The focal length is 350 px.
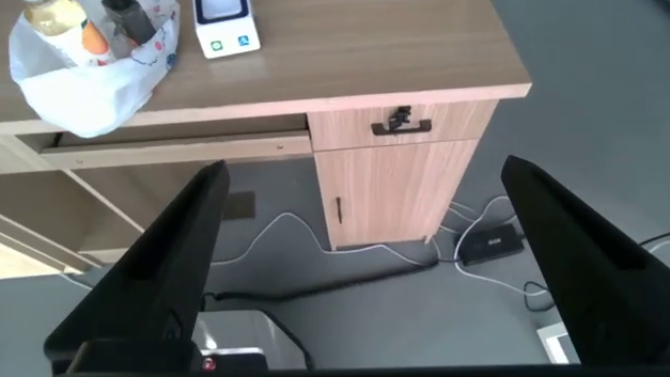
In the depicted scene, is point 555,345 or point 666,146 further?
point 666,146

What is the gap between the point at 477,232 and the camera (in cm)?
115.5

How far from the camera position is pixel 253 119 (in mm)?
634

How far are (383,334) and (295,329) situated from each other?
0.857ft

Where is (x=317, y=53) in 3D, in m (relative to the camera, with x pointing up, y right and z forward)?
(0.232, -0.029, 0.593)

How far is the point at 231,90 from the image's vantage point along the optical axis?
1.828 feet

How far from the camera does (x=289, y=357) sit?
2.642ft

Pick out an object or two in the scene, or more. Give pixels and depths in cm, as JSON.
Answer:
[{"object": "drawer handle", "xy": [415, 128], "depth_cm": 60.3}]

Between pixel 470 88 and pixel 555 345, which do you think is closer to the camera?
pixel 470 88

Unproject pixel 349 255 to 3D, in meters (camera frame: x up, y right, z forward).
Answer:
(-0.220, 0.049, 1.141)

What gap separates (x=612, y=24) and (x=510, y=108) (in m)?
0.909

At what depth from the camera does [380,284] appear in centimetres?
109.9

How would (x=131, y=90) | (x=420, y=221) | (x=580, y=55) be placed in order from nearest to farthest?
(x=131, y=90) → (x=420, y=221) → (x=580, y=55)

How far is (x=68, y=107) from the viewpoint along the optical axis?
482 mm

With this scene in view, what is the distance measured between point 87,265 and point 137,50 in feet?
3.071

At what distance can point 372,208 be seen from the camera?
2.858 feet

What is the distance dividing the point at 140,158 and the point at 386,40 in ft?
1.650

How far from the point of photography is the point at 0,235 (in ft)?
2.888
